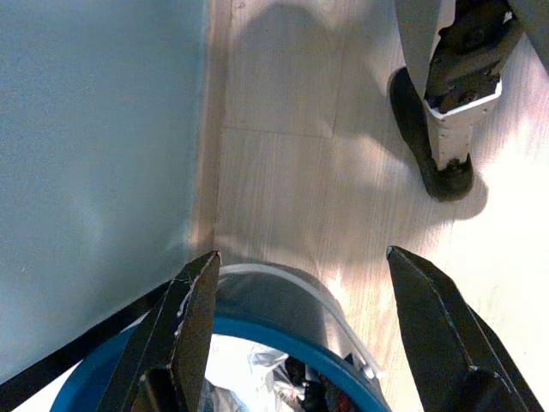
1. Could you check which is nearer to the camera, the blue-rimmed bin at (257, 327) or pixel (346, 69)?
Out of the blue-rimmed bin at (257, 327) and pixel (346, 69), closest to the camera is the blue-rimmed bin at (257, 327).
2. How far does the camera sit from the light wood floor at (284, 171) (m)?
The range from the camera to the light wood floor at (284, 171) is 0.547 metres.
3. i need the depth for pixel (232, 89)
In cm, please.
Looking through the camera, pixel (232, 89) is about 55.2 centimetres away.
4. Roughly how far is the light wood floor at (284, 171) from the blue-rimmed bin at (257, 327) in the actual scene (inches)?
The distance from the light wood floor at (284, 171) to the blue-rimmed bin at (257, 327) is 12.9 inches.
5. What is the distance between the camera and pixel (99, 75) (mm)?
Along the camera's viewing axis, pixel (99, 75) is 286 millimetres out.
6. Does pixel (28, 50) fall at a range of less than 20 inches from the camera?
yes
